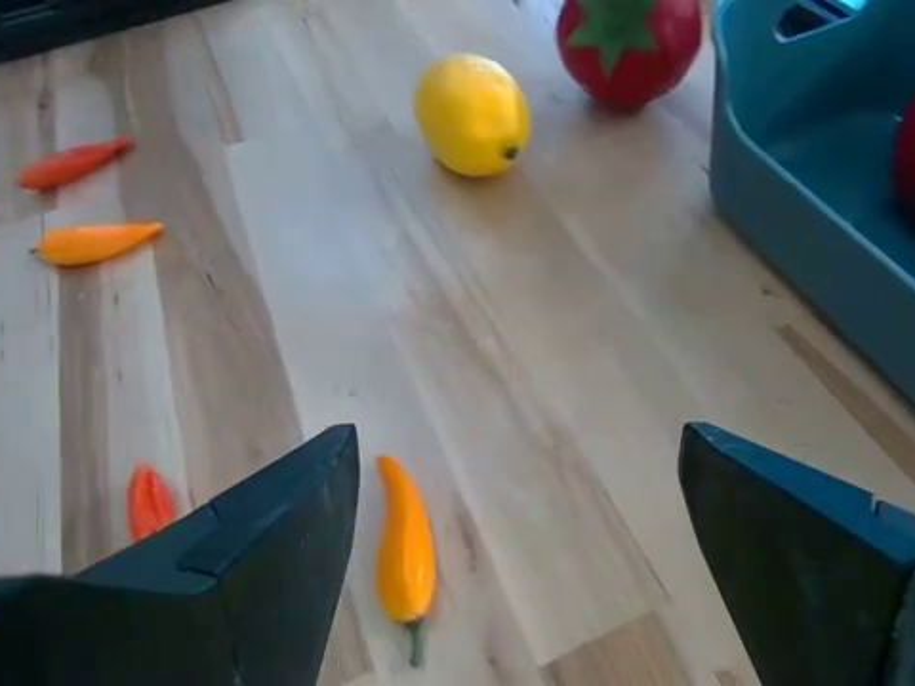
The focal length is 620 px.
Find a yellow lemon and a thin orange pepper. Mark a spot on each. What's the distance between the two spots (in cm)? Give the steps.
Yellow lemon: pixel (471, 107), depth ~ 27.3 cm
Thin orange pepper: pixel (69, 164), depth ~ 32.3 cm
Gap across the image ~ 21.2 cm
Depth gap = 32.3 - 27.3 = 5.0 cm
Total distance = sqrt(gap across the image**2 + depth gap**2) = sqrt(21.2**2 + 5.0**2) = 21.8 cm
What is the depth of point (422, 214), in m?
0.291
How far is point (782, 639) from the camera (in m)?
0.078
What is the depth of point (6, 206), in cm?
31.9
